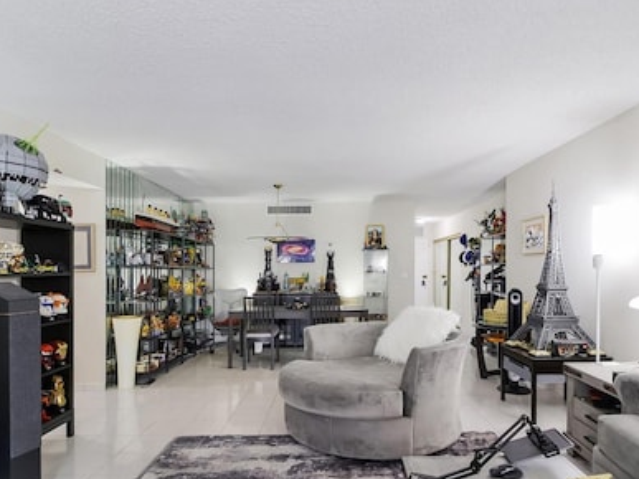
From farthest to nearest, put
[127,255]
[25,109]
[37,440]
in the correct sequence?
[127,255]
[25,109]
[37,440]

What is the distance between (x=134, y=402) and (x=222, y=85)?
9.91 feet

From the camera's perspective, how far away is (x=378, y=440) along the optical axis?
2570 millimetres

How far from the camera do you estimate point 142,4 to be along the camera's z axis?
6.28 ft

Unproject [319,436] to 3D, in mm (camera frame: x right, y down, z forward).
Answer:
(2, 1302, 2736)

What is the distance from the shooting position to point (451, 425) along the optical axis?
9.14ft

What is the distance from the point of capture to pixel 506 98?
2.93 m

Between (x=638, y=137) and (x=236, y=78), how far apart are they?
2883 mm

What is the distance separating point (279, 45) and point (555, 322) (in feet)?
9.89

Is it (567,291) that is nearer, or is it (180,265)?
(567,291)

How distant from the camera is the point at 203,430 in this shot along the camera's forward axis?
322 centimetres

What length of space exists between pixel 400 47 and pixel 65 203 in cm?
282

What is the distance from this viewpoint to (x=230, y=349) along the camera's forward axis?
213 inches

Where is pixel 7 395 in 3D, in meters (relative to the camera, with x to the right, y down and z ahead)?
(-1.55, 0.78, 2.11)

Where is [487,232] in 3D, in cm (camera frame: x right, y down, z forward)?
(254, -10, 634)

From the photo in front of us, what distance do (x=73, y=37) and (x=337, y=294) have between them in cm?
503

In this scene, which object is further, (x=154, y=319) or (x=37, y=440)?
(x=154, y=319)

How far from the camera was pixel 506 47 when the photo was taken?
225 cm

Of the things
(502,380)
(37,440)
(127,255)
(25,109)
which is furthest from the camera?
(127,255)

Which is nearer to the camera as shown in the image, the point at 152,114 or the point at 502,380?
the point at 152,114

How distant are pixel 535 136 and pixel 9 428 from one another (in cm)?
428

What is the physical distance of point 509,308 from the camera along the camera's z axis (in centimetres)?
469

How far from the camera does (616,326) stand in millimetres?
3314
